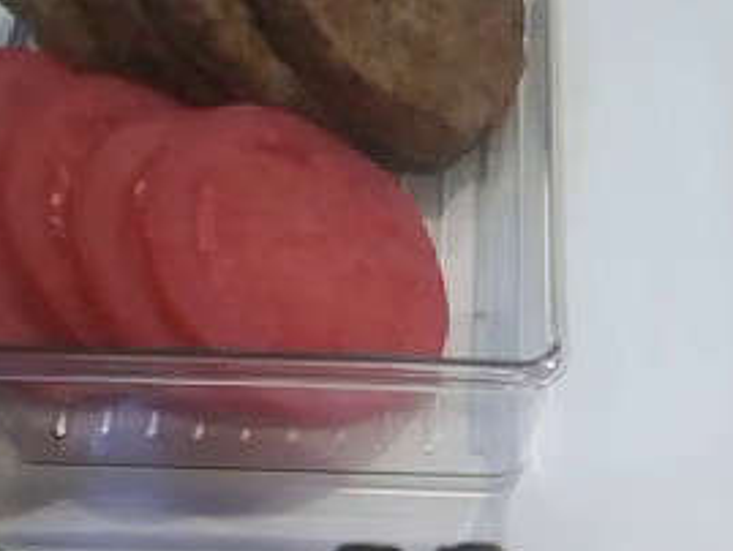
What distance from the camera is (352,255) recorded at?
0.32 metres

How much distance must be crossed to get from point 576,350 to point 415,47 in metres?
0.09

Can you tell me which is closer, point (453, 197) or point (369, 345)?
point (369, 345)

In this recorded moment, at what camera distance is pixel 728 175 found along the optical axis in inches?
14.24

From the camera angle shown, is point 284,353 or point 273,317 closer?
point 284,353

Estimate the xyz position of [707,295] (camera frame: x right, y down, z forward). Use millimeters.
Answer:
(87, 5, 336)

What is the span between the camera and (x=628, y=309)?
334 mm

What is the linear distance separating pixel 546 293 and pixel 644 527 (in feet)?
0.19

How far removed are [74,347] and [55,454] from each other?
42mm

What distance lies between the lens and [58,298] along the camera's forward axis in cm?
28.0

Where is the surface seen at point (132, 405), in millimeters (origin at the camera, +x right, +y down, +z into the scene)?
(-50, 28, 286)

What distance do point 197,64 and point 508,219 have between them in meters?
0.09

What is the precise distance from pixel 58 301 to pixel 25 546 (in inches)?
2.31

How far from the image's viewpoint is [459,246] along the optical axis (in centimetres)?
34.8

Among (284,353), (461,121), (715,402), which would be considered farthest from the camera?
(461,121)

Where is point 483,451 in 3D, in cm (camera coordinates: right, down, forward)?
(2.7, 4.1, 30.7)

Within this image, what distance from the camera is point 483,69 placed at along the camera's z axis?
35.8 cm

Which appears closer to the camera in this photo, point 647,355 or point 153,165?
point 153,165

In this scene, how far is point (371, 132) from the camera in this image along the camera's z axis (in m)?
0.34

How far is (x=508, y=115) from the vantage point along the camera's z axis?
369 millimetres

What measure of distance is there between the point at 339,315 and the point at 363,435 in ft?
0.09

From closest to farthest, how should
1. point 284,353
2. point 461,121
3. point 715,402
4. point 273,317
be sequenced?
point 284,353 → point 273,317 → point 715,402 → point 461,121

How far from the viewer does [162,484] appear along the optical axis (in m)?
0.30
